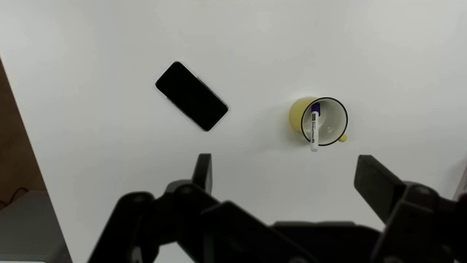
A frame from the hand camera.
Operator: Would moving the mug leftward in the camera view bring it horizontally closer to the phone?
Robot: Yes.
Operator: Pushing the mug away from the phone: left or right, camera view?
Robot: Right.
